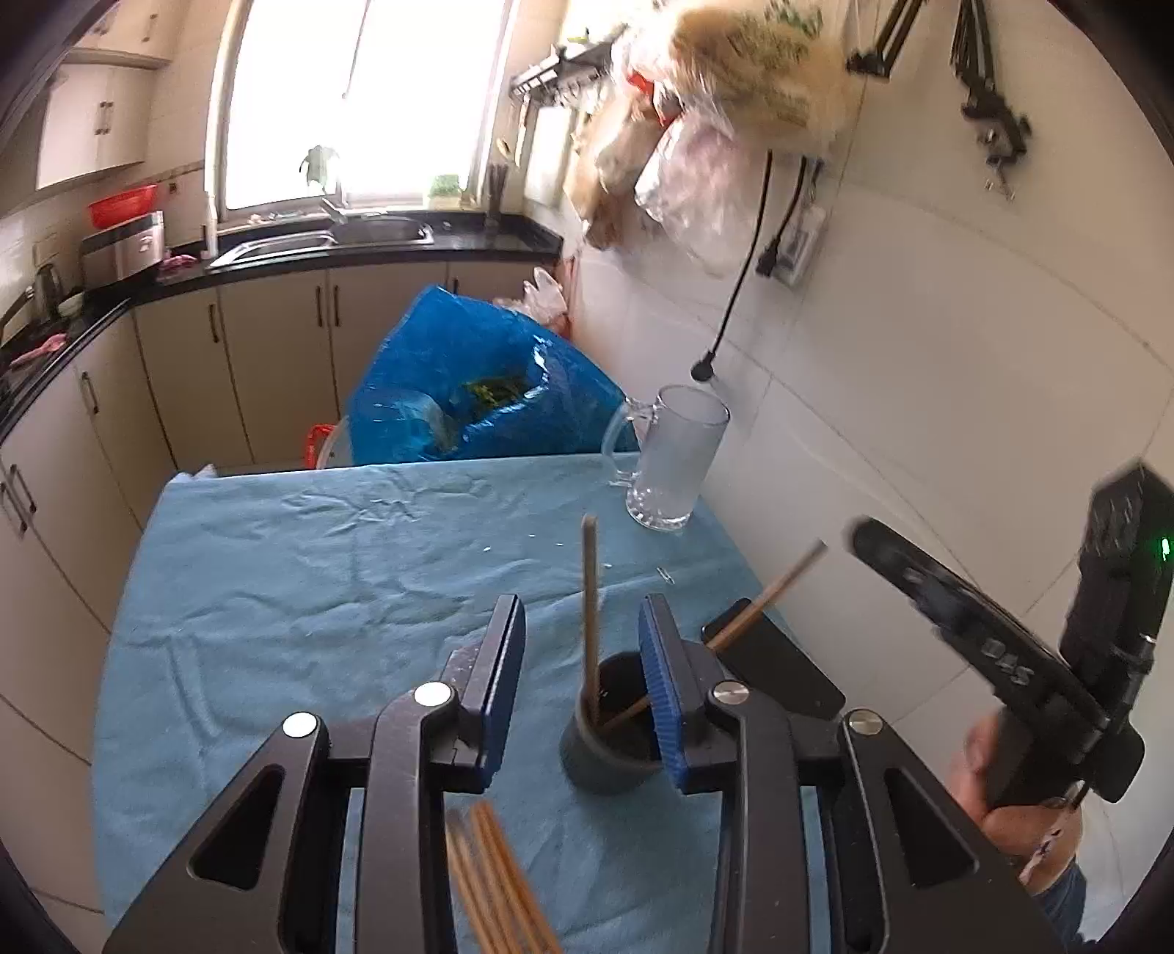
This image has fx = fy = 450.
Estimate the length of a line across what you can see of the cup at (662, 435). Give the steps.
True size ≈ 16.2 cm
Opposite edges: (631, 515), (683, 385)
Size in the image = √((683 − 631)² + (515 − 385)²) = 140 px
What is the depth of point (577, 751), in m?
0.256
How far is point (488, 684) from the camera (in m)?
0.083
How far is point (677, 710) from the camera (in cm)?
7.7
